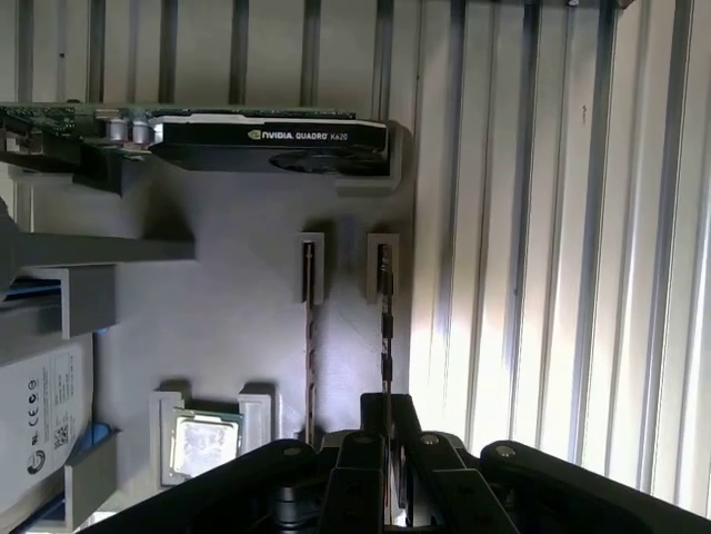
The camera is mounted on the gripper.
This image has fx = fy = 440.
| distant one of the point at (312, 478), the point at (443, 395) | The point at (443, 395). |
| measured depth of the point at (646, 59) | 9.1 inches. |
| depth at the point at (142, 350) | 9.4 inches. |
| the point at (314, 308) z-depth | 9.2 inches. |
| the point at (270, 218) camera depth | 9.1 inches. |
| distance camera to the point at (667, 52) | 9.1 inches. |
